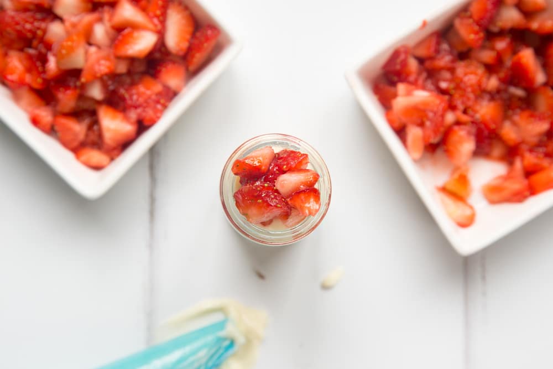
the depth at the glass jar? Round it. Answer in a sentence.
It's 40 centimeters away.

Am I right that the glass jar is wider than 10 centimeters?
no

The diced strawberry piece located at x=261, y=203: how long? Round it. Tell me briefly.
3 centimeters end to end.

